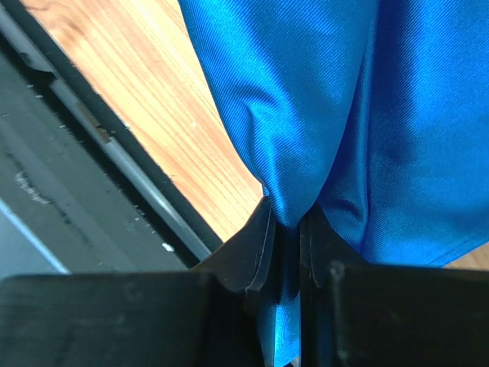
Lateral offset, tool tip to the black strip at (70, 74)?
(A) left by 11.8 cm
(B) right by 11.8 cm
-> (A)
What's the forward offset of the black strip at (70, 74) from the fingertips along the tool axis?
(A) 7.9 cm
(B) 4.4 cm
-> (A)
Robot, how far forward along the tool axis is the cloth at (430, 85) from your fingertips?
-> 1.2 cm
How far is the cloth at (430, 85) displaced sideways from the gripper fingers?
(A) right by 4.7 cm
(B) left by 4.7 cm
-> (A)
